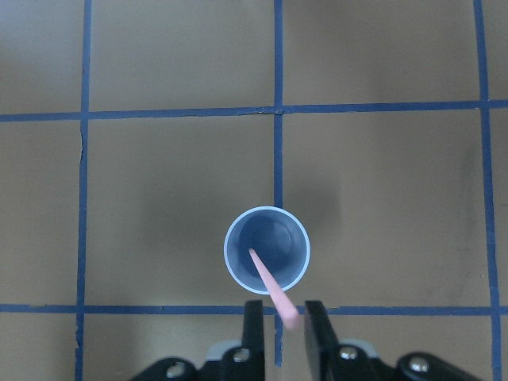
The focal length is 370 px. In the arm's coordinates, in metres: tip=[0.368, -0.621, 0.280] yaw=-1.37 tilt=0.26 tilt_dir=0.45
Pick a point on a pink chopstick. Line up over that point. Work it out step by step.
Pink chopstick: pixel (288, 313)
Going straight down, the gripper lands at: (283, 295)
Error right in the picture ≈ 0.003 m
Error up in the picture ≈ -0.009 m
Picture right, in the arm's axes = (cos(yaw), sin(yaw)) = (cos(-1.37), sin(-1.37)) = (0.199, -0.980)
Picture up, in the arm's axes = (-sin(yaw), cos(yaw)) = (0.980, 0.199)
Move = error right × picture right + error up × picture up = 0.003 × (0.199, -0.980) + (-0.009) × (0.980, 0.199) = (-0.008, -0.005) m
Goal = tip + move = (0.368, -0.621) + (-0.008, -0.005) = (0.360, -0.626) m
Length of the move = √((-0.008)² + (-0.005)²) = 0.009 m
Lined up before moving (within 0.02 m)? 0.009 < 0.02, so yes
